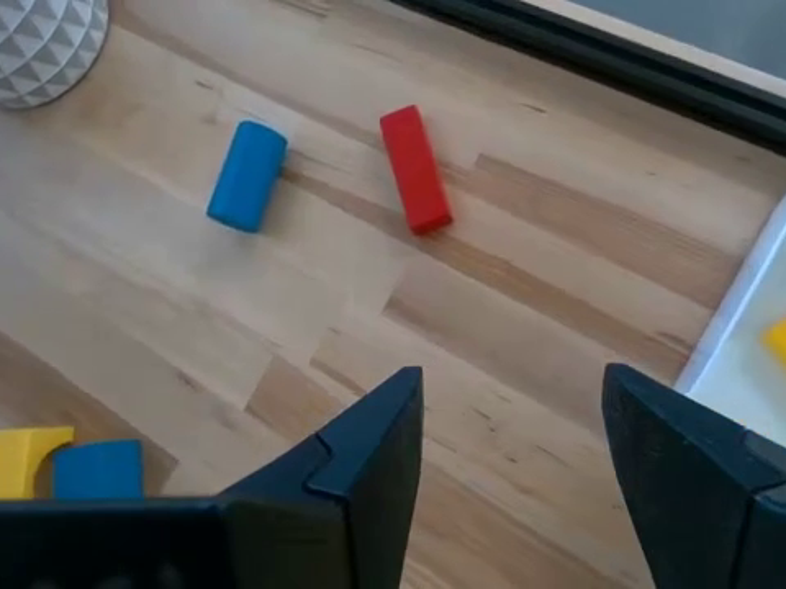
Input: If you extend the line from the blue cylinder at pixel x=252, y=162 through the red block at pixel x=410, y=149 beyond the red block at pixel x=410, y=149, does it keep heading right or left horizontally?
Output: Right
Input: As a shutter curtain closes across the frame starting from the right, which is hidden last, the red block at pixel x=410, y=149 or the blue cylinder at pixel x=252, y=162?
Output: The blue cylinder
